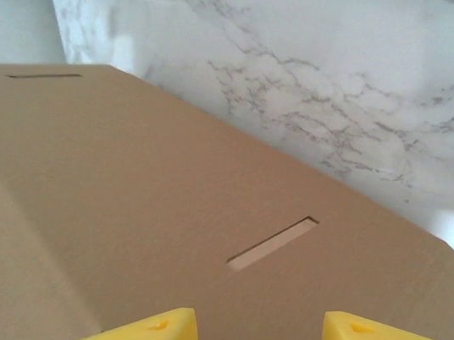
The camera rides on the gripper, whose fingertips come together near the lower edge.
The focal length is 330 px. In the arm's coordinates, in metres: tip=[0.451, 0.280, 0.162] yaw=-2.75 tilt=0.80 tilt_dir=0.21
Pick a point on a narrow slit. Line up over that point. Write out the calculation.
Narrow slit: at (273, 243)
Where the gripper would land: (441, 207)
Gap right in the image ≈ -0.044 m
Gap up in the image ≈ -0.006 m
Image right, in the arm's axes = (cos(yaw), sin(yaw)) = (cos(-2.75), sin(-2.75)) = (-0.924, -0.382)
Image up, in the arm's axes = (-sin(yaw), cos(yaw)) = (0.382, -0.924)
Move = gap right · image right + gap up · image up = -0.044 · (-0.924, -0.382) + (-0.006) · (0.382, -0.924) = (0.038, 0.022) m
Target = tip + move = (0.451, 0.280) + (0.038, 0.022) = (0.489, 0.302) m
Distance to move = √(0.038² + 0.022²) = 0.044 m
Lined up already (within 0.02 m)? 0.044 ≥ 0.02, so no
